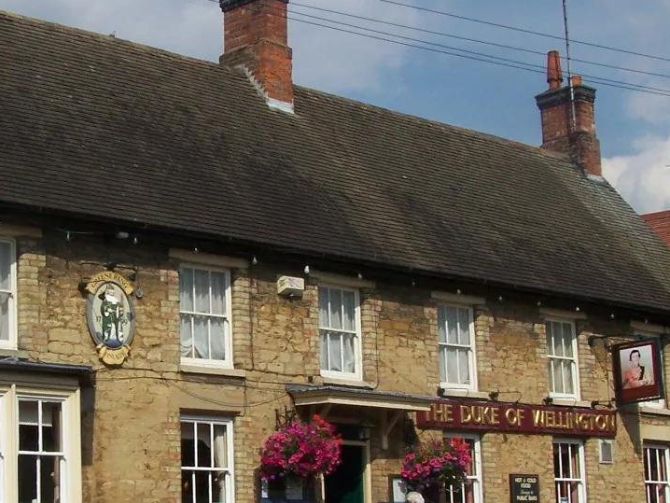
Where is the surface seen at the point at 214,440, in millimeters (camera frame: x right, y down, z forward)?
(-1685, 2635, 20207)

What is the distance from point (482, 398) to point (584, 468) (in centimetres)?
303

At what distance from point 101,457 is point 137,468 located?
633 millimetres

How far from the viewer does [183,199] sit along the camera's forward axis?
20.5m

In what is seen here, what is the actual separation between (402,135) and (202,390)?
31.5 feet

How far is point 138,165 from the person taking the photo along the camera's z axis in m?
20.7

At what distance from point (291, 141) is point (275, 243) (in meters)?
4.13

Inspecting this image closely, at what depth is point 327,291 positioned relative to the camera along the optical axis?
2227 centimetres

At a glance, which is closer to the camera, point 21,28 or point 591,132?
point 21,28

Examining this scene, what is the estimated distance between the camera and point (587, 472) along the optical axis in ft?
85.5

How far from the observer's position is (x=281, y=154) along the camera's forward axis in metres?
23.9

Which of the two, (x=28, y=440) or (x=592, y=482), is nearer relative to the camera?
(x=28, y=440)

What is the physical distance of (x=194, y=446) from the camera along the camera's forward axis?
19932 millimetres

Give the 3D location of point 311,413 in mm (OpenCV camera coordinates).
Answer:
(-347, 2371, 21227)

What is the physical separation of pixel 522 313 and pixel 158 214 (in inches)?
324

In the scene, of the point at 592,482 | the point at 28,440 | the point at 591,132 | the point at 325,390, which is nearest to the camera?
the point at 28,440

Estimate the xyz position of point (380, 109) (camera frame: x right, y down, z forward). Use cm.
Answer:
(87, -275, 2853)

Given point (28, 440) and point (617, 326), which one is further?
point (617, 326)

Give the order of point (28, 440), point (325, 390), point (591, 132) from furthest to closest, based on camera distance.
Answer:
point (591, 132) → point (325, 390) → point (28, 440)

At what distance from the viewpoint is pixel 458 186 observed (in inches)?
1080

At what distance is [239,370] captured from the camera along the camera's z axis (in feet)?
67.3

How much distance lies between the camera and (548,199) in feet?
96.9

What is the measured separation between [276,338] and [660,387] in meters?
8.06
